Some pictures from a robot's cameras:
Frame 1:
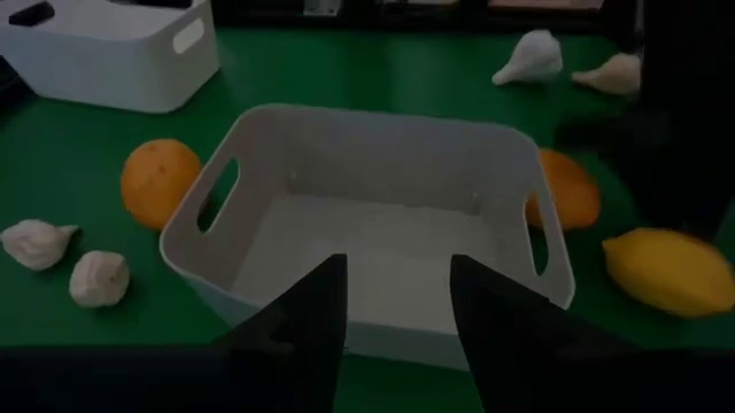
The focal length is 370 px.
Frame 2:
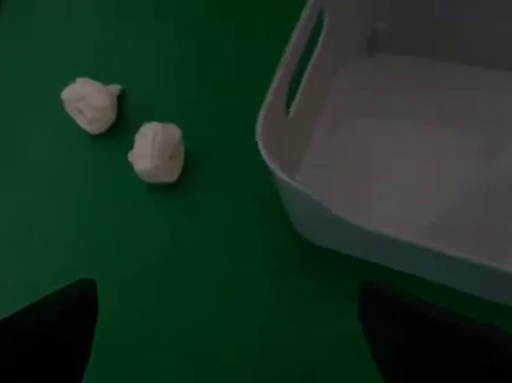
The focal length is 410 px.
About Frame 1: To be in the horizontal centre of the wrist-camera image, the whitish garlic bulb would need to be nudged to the right.
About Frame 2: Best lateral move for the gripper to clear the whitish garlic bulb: right.
